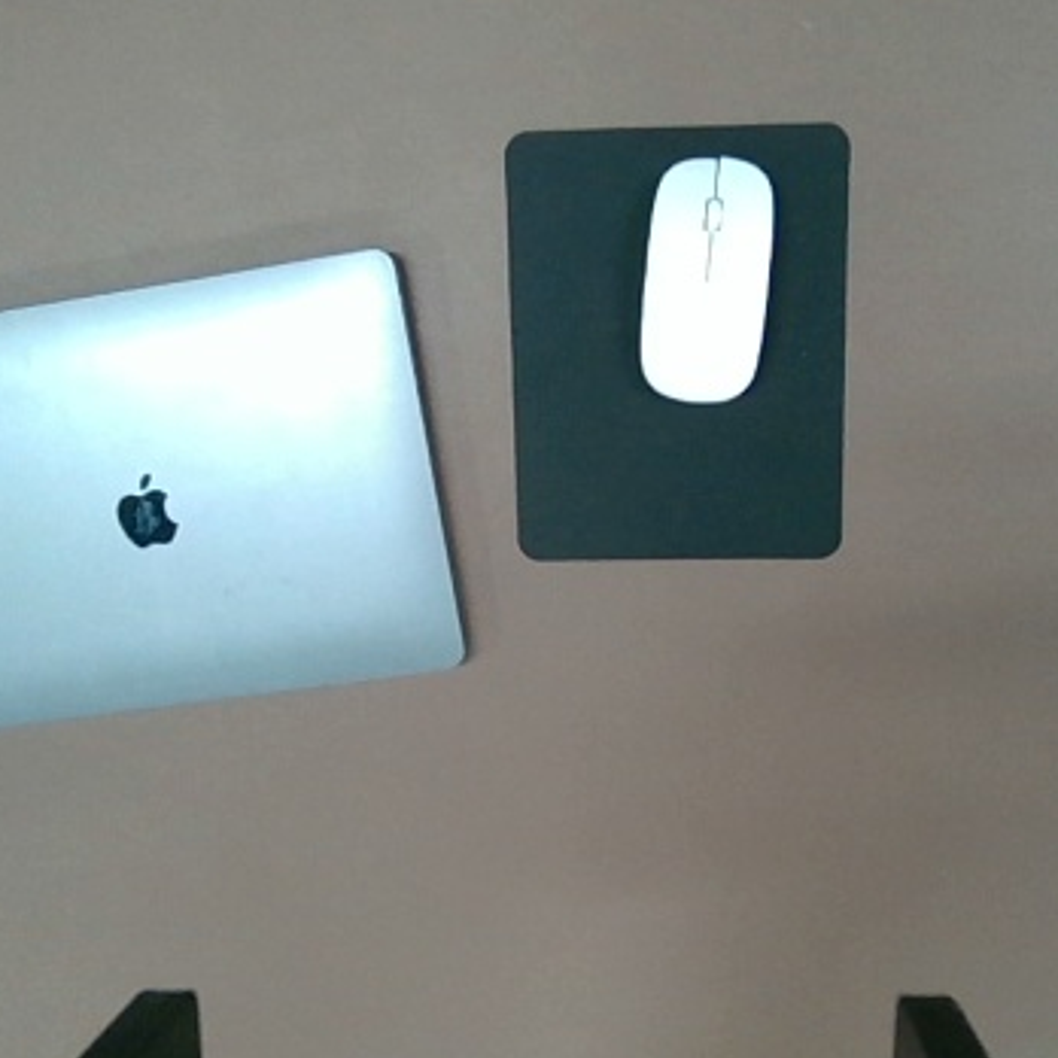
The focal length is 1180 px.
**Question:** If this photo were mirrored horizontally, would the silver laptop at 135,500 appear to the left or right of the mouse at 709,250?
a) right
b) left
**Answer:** a

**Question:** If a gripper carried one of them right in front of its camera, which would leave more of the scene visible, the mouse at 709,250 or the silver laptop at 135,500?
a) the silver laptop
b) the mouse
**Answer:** b

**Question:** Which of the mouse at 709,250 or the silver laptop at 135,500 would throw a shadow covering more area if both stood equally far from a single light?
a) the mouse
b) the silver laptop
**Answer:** b

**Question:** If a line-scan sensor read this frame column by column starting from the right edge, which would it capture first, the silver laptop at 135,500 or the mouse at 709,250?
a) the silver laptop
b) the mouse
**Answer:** b

